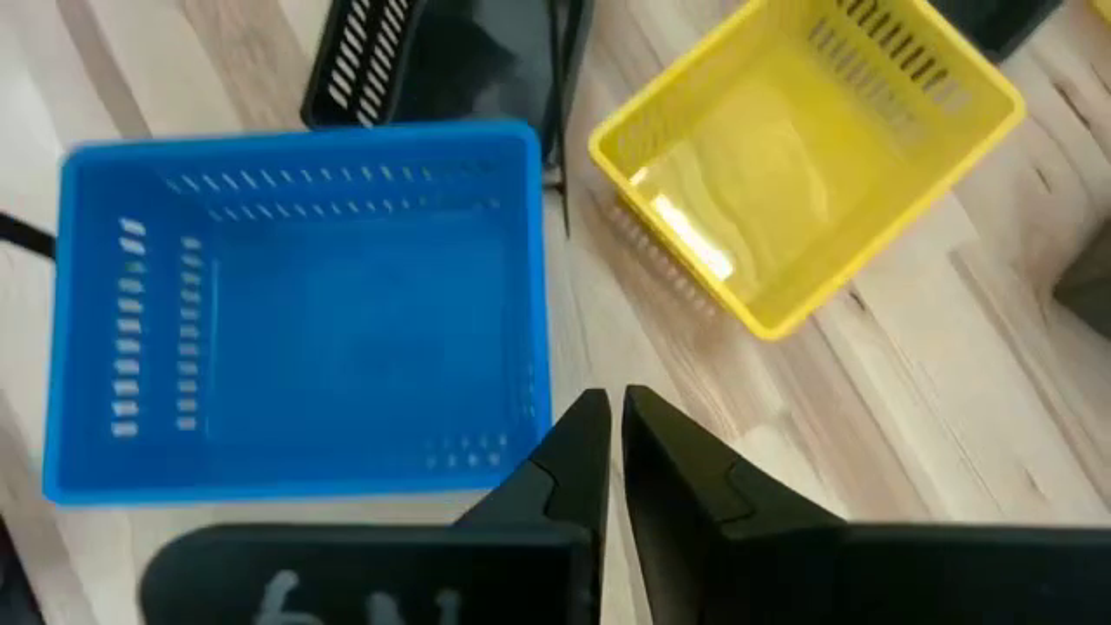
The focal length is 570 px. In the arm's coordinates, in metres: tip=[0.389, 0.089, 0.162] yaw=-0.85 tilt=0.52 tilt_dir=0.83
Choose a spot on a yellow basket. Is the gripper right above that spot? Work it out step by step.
Yellow basket: pixel (820, 120)
Where the gripper would land: (601, 407)
Offset right in the image ≈ 0.114 m
Offset up in the image ≈ 0.147 m
Image right, in the arm's axes = (cos(yaw), sin(yaw)) = (cos(-0.85), sin(-0.85)) = (0.660, -0.751)
Image up, in the arm's axes = (-sin(yaw), cos(yaw)) = (0.751, 0.660)
Move = offset right * image right + offset up * image up = 0.114 * (0.660, -0.751) + 0.147 * (0.751, 0.660) = (0.186, 0.011) m
Target = tip + move = (0.389, 0.089) + (0.186, 0.011) = (0.575, 0.100) m
Distance to move = sqrt(0.186^2 + 0.011^2) = 0.186 m
Lined up (within 0.02 m)? 0.186 >= 0.02, so no
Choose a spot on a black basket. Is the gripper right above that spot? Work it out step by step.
Black basket: pixel (985, 28)
Where the gripper would land: (601, 407)
Offset right in the image ≈ 0.200 m
Offset up in the image ≈ 0.193 m
Image right, in the arm's axes = (cos(yaw), sin(yaw)) = (cos(-0.85), sin(-0.85)) = (0.660, -0.751)
Image up, in the arm's axes = (-sin(yaw), cos(yaw)) = (0.751, 0.660)
Move = offset right * image right + offset up * image up = 0.200 * (0.660, -0.751) + 0.193 * (0.751, 0.660) = (0.277, -0.023) m
Target = tip + move = (0.389, 0.089) + (0.277, -0.023) = (0.666, 0.066) m
Distance to move = sqrt(0.277^2 + (-0.023)^2) = 0.278 m
Lined up (within 0.02 m)? 0.278 >= 0.02, so no
